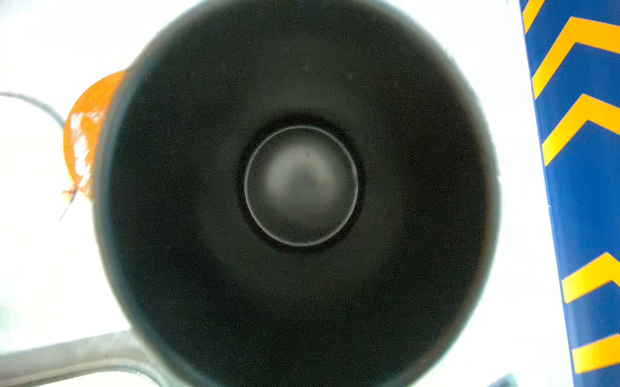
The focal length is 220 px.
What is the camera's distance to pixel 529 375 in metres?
0.217

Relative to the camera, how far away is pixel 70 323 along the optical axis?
166 millimetres

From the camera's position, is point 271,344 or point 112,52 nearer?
point 271,344

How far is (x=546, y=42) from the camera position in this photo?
0.269 m

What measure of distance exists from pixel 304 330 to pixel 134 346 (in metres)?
0.180

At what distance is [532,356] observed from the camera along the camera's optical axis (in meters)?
0.218

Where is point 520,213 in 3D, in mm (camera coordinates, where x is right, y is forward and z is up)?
(223, 223, -25)

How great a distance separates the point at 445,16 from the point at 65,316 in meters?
0.416

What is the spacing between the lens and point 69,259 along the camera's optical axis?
167 mm

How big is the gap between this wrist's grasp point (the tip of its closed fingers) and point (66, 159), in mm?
197

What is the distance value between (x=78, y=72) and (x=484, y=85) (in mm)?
369

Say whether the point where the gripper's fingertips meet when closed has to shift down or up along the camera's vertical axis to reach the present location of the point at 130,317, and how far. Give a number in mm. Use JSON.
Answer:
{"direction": "up", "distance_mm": 26}

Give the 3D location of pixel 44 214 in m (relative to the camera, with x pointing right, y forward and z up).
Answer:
(-0.189, 0.159, -0.019)

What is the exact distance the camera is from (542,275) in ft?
0.732

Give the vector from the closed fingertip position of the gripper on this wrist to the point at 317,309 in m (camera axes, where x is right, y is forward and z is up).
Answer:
(0.007, -0.012, 0.007)

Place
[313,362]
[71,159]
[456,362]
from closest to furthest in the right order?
[313,362], [71,159], [456,362]

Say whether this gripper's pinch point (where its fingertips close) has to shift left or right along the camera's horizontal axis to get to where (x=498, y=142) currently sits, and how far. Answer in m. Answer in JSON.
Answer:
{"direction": "right", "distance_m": 0.201}

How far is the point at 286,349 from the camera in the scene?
66mm

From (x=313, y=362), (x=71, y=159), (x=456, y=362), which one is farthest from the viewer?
(x=456, y=362)

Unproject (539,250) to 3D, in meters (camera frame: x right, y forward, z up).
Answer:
(0.245, 0.224, -0.061)

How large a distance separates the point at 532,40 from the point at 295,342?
0.433 meters

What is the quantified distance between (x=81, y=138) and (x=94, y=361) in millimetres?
160

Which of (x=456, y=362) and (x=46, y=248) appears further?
(x=456, y=362)

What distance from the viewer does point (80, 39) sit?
0.175 metres

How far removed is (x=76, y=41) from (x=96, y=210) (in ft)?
0.736

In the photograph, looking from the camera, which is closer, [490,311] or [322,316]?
[322,316]

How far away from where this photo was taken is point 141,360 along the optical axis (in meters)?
0.171
